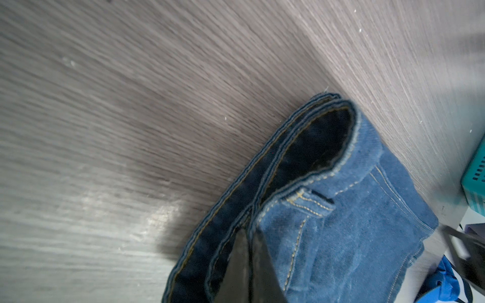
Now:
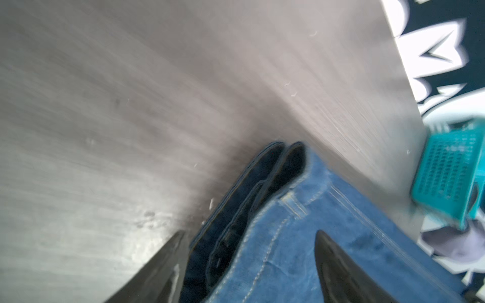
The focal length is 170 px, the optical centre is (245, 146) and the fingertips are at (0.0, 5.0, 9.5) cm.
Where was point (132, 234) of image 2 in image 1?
[142, 208]
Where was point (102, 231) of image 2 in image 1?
[101, 201]
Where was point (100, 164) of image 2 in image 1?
[88, 102]
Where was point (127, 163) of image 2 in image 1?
[129, 105]
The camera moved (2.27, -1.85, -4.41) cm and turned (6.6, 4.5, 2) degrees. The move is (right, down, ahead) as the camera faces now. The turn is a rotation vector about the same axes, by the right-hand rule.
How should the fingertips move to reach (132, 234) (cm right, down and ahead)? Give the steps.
Same point in image 1: (142, 208)
Lens distortion: small
Without the rotation = (142, 208) rotated by (-6.6, -4.5, -2) degrees = (119, 240)
Disparity in x = 119 - 132 = -13 px
Pixels from centre = 119 - 245 = -126 px
Depth = (focal length * move right - pixels from centre * move ahead) / disparity = (170 * 2.27 - (-126) * (-4.41)) / (-13) = (385.9 - 555.66) / (-13) = -169.76 / (-13) = 13.1 cm
Right of the camera: about -8.7 cm
Down from the camera: about 6.4 cm
Offset = (right, down, depth) - fingertips = (-8.7, 6.4, 13.1) - (0.0, 5.0, 9.5) = (-8.7, 1.4, 3.6) cm
Is that point where the fingertips would close? no
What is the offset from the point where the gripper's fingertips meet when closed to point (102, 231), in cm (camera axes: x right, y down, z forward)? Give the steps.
Same point in image 1: (101, 201)
Lens distortion: small
Without the rotation = (101, 201) rotated by (-6.6, -4.5, -2) degrees = (71, 235)
Disparity in x = 71 - 102 = -31 px
Pixels from centre = 71 - 245 = -174 px
Depth = (focal length * move right - pixels from centre * move ahead) / disparity = (170 * 2.27 - (-174) * (-4.41)) / (-31) = (385.9 - 767.34) / (-31) = -381.44 / (-31) = 12.3 cm
Right of the camera: about -10.4 cm
Down from the camera: about 5.7 cm
Offset = (right, down, depth) - fingertips = (-10.4, 5.7, 12.3) - (0.0, 5.0, 9.5) = (-10.4, 0.7, 2.8) cm
Is that point where the fingertips would close? no
